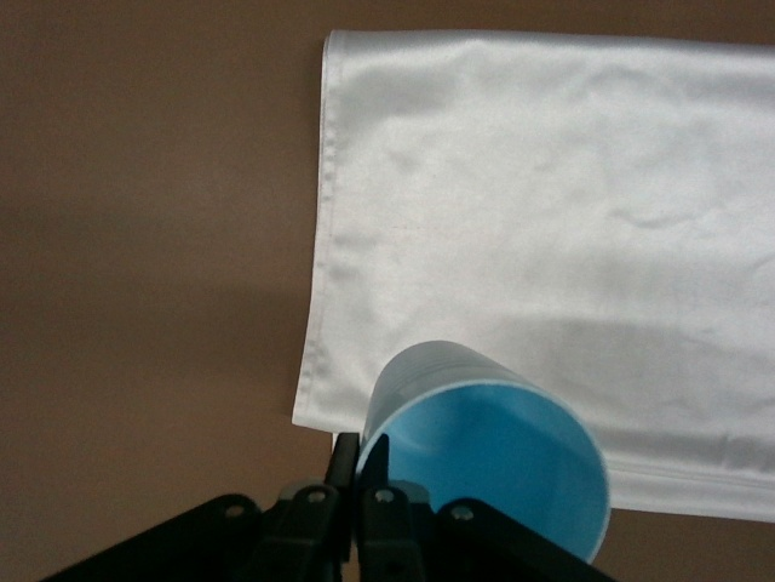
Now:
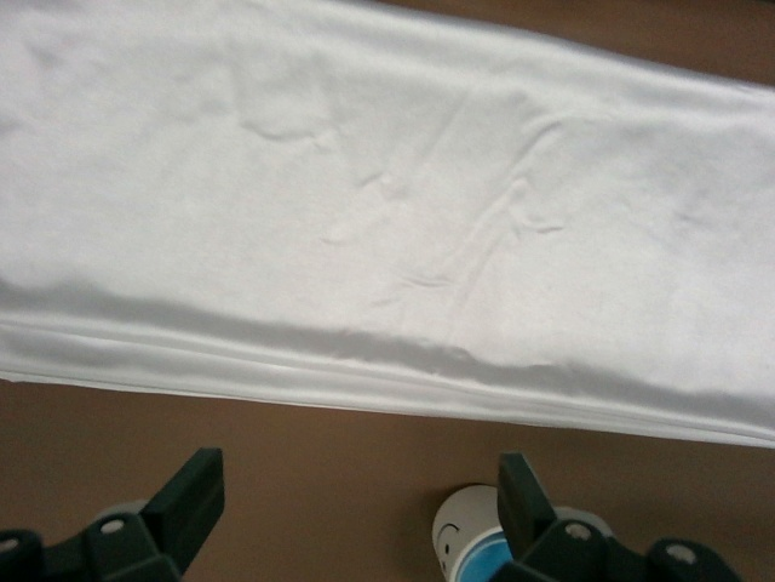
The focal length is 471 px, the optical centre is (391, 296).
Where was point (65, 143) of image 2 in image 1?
[424, 251]
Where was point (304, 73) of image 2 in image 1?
[684, 145]
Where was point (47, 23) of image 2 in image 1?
[406, 126]
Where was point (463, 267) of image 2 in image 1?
out of view
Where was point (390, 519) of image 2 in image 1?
out of view
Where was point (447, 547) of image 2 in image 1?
out of view
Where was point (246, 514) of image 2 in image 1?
out of view
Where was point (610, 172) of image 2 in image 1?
out of view
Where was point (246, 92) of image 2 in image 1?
[616, 175]
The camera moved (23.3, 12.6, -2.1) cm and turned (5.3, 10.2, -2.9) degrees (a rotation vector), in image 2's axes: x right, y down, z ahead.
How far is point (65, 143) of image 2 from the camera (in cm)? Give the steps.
Same point in image 1: (424, 251)
Lens distortion: small
Without the rotation = (424, 251) rotated by (-5.3, -10.2, 2.9) degrees = (341, 294)
Parallax in x = 341 - 65 = 276 px
Pixels from centre = 341 - 391 = -50 px
Depth = (focal length * move right - pixels from centre * move ahead) / parallax = (471 * 23.3 - (-50) * (-2.1)) / 276 = (10974.3 - 105) / 276 = 10869.3 / 276 = 39.4 cm
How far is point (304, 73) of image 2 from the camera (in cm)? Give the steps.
Same point in image 1: (684, 145)
Lens distortion: small
Without the rotation = (684, 145) rotated by (-5.3, -10.2, 2.9) degrees = (579, 214)
Parallax in x = 579 - 304 = 275 px
Pixels from centre = 579 - 391 = 188 px
Depth = (focal length * move right - pixels from centre * move ahead) / parallax = (471 * 23.3 - 188 * (-2.1)) / 275 = (10974.3 - (-394.8)) / 275 = 11369.1 / 275 = 41.3 cm
